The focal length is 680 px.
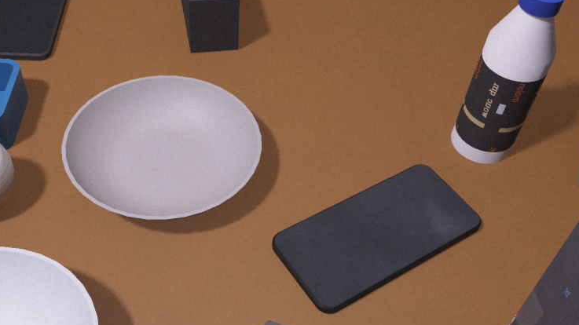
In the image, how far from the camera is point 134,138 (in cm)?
57.9

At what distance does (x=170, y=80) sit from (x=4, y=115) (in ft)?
0.454

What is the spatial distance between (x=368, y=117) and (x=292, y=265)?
18.4cm

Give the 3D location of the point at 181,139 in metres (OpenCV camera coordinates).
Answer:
(-0.092, -0.020, 0.583)

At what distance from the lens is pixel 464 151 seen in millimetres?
599

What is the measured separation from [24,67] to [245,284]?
309 mm

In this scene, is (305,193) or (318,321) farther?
(305,193)

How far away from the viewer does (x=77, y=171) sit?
525 millimetres

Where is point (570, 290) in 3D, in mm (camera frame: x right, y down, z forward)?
(165, 75, 400)

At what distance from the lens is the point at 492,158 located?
0.594m

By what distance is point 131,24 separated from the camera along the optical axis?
2.255 ft

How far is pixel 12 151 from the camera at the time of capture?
563mm

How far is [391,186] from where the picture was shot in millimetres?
561

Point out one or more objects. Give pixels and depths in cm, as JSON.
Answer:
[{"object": "bottle", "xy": [509, 74], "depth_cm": 52.6}, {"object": "bowl", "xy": [161, 147], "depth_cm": 57.4}, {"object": "phone", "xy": [374, 237], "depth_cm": 52.5}, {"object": "block", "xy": [210, 13], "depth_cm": 63.5}]

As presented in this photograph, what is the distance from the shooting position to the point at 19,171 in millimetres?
550

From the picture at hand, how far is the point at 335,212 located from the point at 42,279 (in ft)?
0.729

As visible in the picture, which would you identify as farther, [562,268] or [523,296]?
[523,296]
